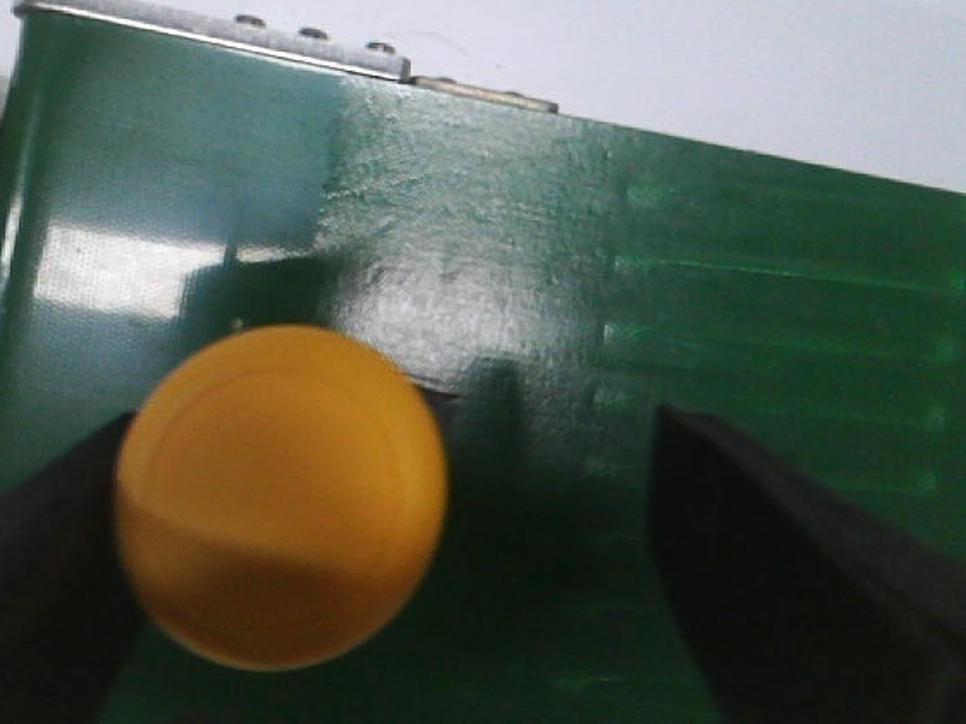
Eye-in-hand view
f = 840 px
1. Quick check: the yellow button at (281,487) wider than 84 millimetres? Write 1 for yes and 0 for no.
0
2. How far away does the yellow button at (281,487) sit from the point where this was shot? Roughly is fine.
Approximately 96 millimetres
